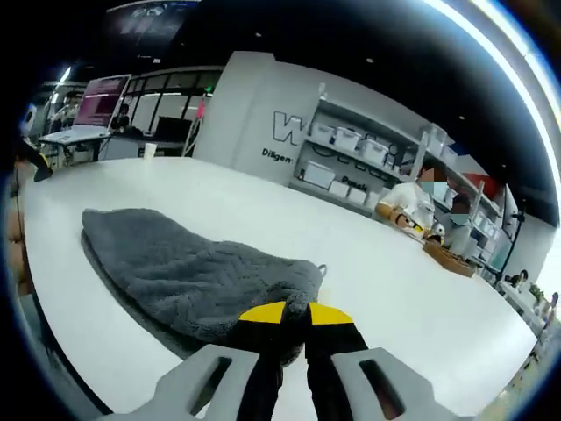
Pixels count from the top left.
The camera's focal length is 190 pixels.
Report the point-to-point distance between the grey towel located at (188,267) and the white table located at (377,263).
about 45.5 cm
Distance of the white table located at (377,263) from the lens?
about 46.1 cm
Which of the two, the grey towel located at (188,267) or the spot at (335,190), is further from the camera?
the spot at (335,190)
Using depth, how far is the spot at (378,224) from the spot at (273,74)?
about 277.3 cm
